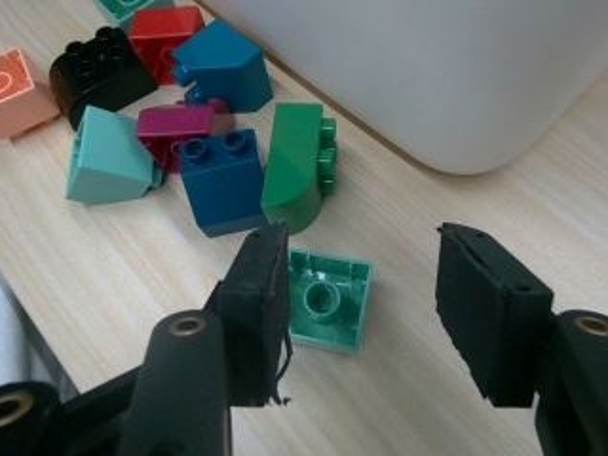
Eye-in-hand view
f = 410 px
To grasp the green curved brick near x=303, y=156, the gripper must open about 1.0 inches.
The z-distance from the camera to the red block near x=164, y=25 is 7.6 inches.
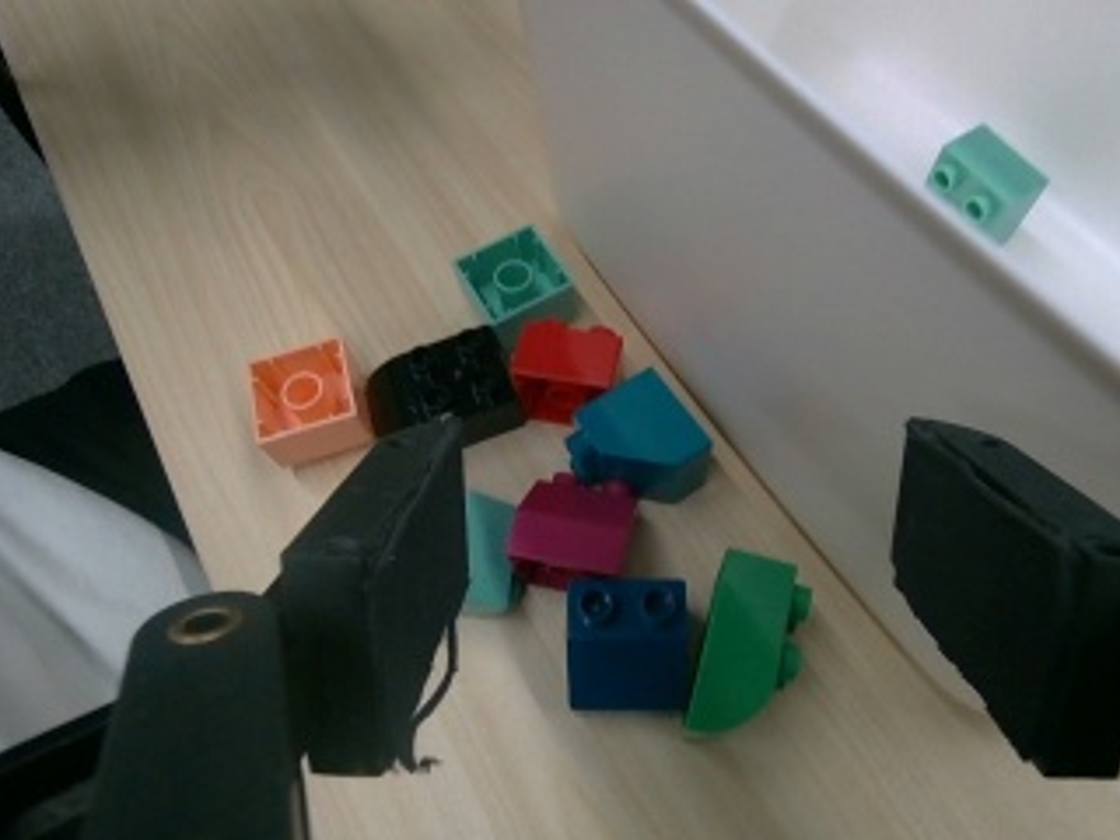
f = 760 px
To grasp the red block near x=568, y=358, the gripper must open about 1.3 inches.
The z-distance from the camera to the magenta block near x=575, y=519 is 8.2 inches.
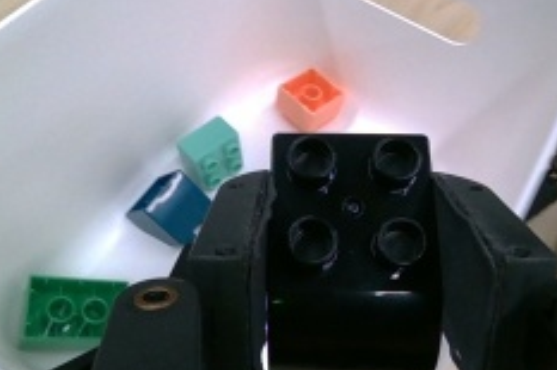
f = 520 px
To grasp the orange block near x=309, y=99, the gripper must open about 1.4 inches.
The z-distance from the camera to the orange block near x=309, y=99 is 13.0 inches.
